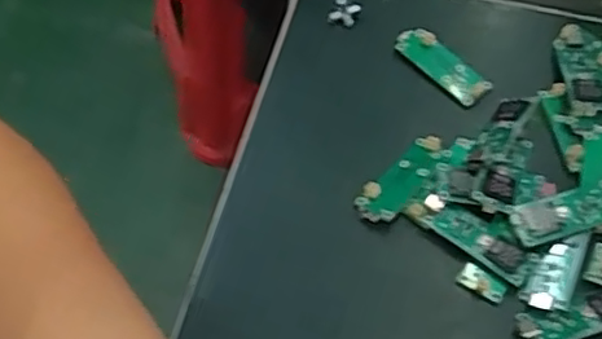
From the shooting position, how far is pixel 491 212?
0.31 m

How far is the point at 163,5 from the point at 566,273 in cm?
101.5

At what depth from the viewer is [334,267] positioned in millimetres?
325

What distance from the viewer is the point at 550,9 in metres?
0.39

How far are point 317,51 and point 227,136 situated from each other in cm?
83.0

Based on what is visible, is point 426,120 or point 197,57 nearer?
point 426,120

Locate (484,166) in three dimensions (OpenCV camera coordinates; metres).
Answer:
(0.079, -0.001, 0.321)

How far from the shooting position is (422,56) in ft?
1.22

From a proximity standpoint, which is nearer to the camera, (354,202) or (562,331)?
(562,331)

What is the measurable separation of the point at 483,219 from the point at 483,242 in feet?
0.04

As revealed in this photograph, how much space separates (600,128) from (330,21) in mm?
141

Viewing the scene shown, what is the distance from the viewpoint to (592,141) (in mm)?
335

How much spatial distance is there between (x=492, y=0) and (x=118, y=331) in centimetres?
27.0

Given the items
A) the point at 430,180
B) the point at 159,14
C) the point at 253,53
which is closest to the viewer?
the point at 430,180

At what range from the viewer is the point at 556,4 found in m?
0.39

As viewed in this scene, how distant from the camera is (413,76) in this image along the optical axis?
36.8cm

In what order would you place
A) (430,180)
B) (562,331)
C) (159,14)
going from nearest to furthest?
(562,331), (430,180), (159,14)

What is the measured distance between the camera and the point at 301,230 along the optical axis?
33.6cm

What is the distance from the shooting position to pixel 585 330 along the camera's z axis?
0.29 metres

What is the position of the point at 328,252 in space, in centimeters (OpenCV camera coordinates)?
(1.2, 3.7, 32.8)

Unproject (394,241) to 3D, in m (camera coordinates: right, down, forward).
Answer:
(0.040, 0.031, 0.319)

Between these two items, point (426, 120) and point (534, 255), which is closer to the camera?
point (534, 255)

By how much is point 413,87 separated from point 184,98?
34.68 inches
